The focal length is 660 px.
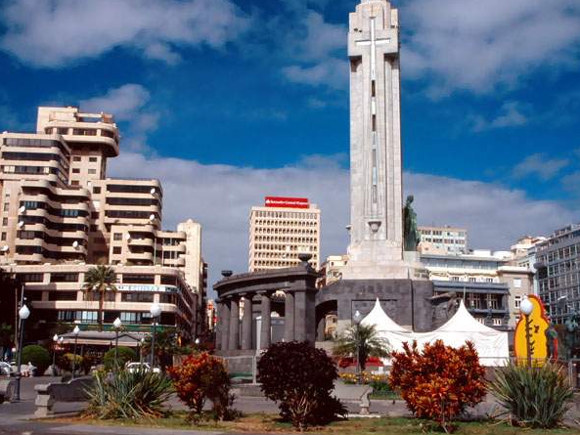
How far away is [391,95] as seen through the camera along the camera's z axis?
5398cm

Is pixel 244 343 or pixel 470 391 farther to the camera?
pixel 244 343

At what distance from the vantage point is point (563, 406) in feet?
56.7

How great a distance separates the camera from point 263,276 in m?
46.9

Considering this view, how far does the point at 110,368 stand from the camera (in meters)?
22.3

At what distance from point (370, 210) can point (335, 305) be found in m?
7.91

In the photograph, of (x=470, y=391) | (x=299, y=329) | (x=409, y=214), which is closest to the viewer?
(x=470, y=391)

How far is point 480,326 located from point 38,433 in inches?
1114

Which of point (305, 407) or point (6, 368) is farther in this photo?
point (6, 368)

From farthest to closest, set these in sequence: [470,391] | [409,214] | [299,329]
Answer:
[409,214]
[299,329]
[470,391]

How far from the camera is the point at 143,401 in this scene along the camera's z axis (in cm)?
1875

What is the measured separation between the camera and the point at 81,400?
70.2ft

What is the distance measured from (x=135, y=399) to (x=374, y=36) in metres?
42.1

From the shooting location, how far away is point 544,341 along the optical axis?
43.3 m

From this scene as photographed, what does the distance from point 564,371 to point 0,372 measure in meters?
47.5

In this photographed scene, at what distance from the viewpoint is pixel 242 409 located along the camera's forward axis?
22.8 m

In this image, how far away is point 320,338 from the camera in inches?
2239

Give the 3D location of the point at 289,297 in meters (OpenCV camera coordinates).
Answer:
(-0.07, 5.50, 45.58)

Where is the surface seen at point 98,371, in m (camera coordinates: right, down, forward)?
(-5.77, 4.65, 19.96)

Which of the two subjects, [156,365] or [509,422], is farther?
[156,365]

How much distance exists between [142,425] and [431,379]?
744cm

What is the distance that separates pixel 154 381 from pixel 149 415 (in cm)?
107

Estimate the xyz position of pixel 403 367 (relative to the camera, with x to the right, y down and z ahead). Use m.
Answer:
(2.98, 3.93, 17.48)
